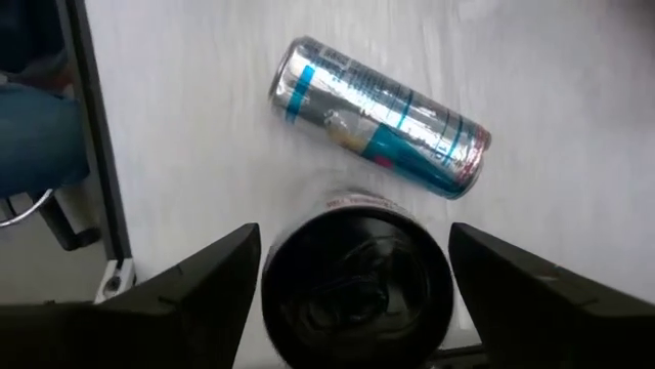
Prompt: Test: the can near [351, 104] width greater than 3cm?
Response: yes

Prompt: How long is the can near [351, 104] from one end to the other? [centimeters] Roughly is fine.
Response: approx. 13cm

Prompt: depth of the can near [351, 104]
[centimeters] Roughly is fine.
Response: approx. 19cm

